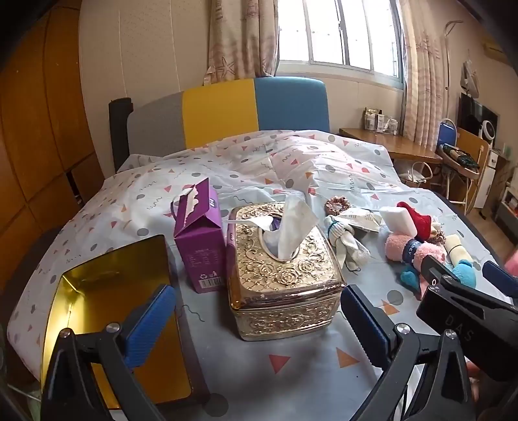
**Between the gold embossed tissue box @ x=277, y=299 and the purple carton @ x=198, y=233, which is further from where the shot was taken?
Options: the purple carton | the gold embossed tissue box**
the purple carton

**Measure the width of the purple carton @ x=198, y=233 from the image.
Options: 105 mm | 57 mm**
57 mm

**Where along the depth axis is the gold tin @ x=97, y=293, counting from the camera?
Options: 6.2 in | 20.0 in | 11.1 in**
11.1 in

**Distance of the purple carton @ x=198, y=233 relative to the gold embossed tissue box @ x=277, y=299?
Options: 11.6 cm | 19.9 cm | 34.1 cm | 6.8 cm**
11.6 cm

